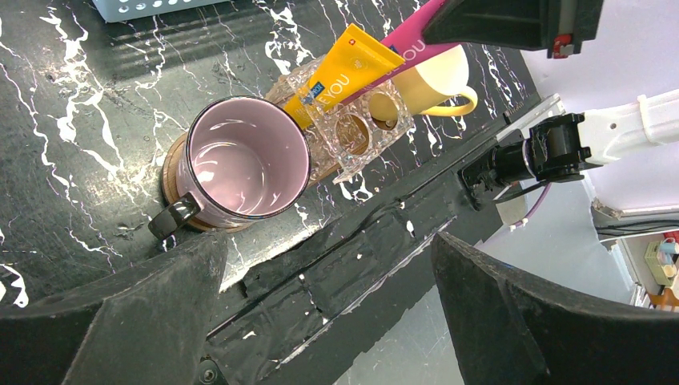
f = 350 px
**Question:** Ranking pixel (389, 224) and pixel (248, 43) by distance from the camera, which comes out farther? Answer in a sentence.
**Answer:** Comparing pixel (389, 224) with pixel (248, 43), the object at greater depth is pixel (389, 224).

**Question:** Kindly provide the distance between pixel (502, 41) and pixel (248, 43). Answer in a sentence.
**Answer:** The real-world distance between pixel (502, 41) and pixel (248, 43) is approximately 0.266 m.

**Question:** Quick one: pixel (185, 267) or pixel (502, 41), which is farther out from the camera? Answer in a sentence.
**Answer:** Between pixel (502, 41) and pixel (185, 267), the greater distance from the camera belongs to pixel (502, 41).

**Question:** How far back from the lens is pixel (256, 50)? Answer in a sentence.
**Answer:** Pixel (256, 50) is at a depth of 0.384 m.

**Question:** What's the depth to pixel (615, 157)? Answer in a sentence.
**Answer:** The z-distance from the camera to pixel (615, 157) is 0.413 m.

